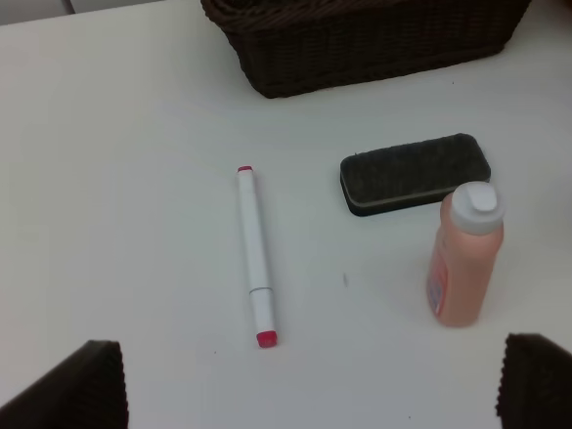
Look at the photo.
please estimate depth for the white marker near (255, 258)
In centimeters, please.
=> 41.6 cm.
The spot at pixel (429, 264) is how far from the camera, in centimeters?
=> 38.4 cm.
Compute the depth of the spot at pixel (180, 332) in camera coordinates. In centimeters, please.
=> 40.3 cm.
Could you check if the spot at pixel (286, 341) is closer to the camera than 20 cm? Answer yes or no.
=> No.
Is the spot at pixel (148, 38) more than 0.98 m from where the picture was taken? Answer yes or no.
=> No.
